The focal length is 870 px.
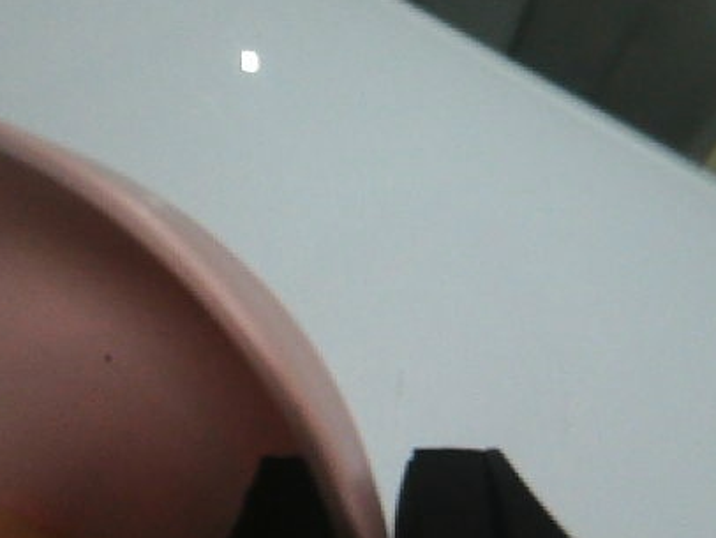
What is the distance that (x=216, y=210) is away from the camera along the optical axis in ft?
1.642

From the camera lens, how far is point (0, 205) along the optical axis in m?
0.130

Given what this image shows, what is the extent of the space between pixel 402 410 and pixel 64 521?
280 millimetres

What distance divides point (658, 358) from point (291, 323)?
417 mm

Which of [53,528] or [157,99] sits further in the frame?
[157,99]

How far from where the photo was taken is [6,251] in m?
0.143

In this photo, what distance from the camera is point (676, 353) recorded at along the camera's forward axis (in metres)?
0.486

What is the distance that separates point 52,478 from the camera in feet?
0.517

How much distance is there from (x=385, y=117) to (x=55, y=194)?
0.478 metres

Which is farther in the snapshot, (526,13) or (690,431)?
(526,13)

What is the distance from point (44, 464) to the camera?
0.157 meters

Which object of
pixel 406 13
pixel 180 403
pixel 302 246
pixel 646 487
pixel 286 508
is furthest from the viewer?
pixel 406 13

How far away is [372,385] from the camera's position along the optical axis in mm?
434

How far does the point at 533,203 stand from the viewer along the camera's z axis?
0.553 metres

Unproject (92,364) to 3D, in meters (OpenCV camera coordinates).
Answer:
(-0.047, 0.017, 0.153)

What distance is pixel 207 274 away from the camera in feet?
0.306

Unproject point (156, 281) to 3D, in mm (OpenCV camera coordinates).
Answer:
(-31, 2, 132)

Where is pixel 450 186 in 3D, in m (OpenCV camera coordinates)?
(0.059, -0.053, 0.552)

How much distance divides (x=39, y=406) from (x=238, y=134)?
0.409 m

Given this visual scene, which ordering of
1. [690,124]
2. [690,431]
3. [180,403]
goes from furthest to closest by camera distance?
[690,124]
[690,431]
[180,403]

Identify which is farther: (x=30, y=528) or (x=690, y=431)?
(x=690, y=431)

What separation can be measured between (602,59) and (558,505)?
21.07 inches

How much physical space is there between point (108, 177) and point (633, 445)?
1.275 ft
